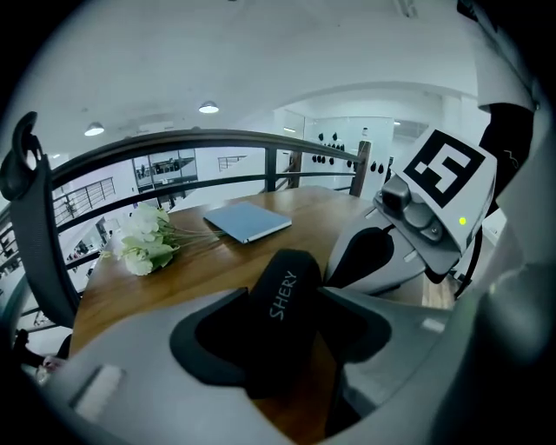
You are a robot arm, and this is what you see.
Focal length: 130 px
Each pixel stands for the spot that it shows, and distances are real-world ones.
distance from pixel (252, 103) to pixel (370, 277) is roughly 4.09 m
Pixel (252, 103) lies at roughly 2.62 m from the camera.
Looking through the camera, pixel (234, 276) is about 0.18 m away.
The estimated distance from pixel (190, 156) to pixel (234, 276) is 5.56 m.
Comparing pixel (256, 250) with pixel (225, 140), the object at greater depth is pixel (225, 140).
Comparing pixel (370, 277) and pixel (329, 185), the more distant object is pixel (329, 185).
